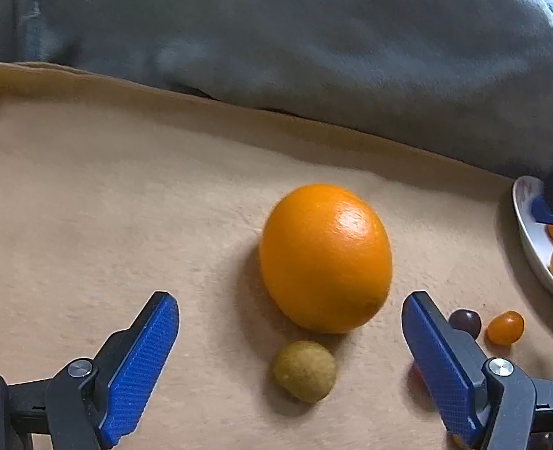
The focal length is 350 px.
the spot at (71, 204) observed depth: 17.2 centimeters
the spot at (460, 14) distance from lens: 19.2 centimeters
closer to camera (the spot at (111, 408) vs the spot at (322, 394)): the spot at (111, 408)
